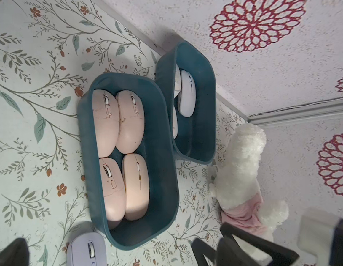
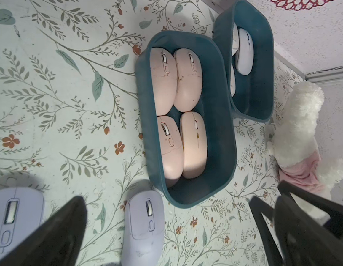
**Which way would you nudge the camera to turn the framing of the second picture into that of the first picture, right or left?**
Right.

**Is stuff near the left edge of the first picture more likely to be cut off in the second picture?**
No.

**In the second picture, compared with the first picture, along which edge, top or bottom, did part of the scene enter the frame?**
Bottom.

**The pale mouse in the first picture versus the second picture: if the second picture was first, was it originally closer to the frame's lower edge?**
No.

